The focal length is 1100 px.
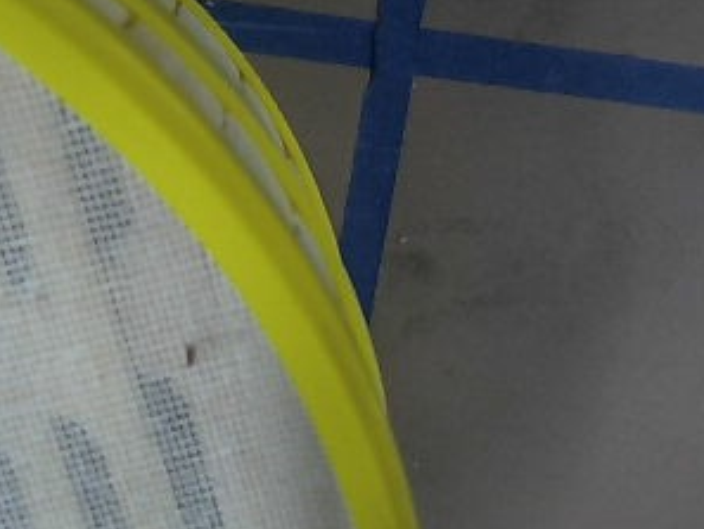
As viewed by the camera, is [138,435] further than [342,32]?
No

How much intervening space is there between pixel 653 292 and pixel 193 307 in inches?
5.48

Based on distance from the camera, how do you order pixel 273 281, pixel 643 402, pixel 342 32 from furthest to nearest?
pixel 643 402 → pixel 342 32 → pixel 273 281

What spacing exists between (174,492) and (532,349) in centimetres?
11.8

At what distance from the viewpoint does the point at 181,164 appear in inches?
4.27

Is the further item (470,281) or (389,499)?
(470,281)

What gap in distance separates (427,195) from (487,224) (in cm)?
1.5

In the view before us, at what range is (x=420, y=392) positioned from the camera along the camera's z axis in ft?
0.839

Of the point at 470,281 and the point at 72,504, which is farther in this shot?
the point at 470,281

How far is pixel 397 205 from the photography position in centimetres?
24.1

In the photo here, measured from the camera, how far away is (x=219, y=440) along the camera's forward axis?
0.513 ft

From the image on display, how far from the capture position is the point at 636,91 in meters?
0.240

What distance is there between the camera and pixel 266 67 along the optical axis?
0.229 meters

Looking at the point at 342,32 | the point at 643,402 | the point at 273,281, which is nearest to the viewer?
the point at 273,281

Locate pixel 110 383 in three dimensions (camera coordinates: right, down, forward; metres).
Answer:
(-0.034, 0.017, 0.154)

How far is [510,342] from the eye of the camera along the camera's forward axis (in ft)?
0.835

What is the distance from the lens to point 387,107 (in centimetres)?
23.5

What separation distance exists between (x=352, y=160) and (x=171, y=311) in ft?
0.313

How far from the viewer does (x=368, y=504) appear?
121mm

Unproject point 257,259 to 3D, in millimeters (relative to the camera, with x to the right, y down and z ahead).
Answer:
(-10, 0, 112)

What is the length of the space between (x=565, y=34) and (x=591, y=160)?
29mm

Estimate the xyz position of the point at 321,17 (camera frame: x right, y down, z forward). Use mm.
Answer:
(-6, -51, 227)

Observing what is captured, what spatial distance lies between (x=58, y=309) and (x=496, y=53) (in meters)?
0.122
